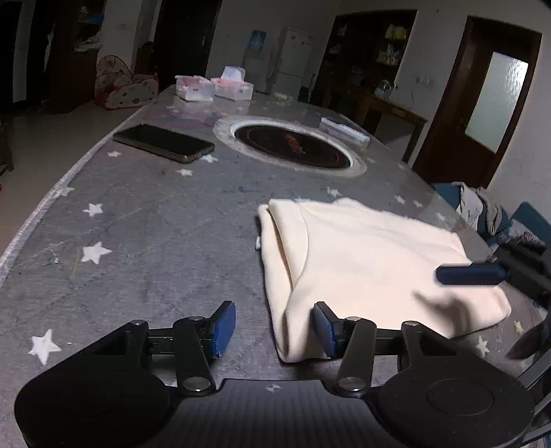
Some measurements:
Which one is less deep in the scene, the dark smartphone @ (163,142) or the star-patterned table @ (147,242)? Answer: The star-patterned table.
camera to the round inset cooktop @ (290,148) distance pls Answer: 50.0 cm.
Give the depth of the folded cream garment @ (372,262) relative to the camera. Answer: 21.8 cm.
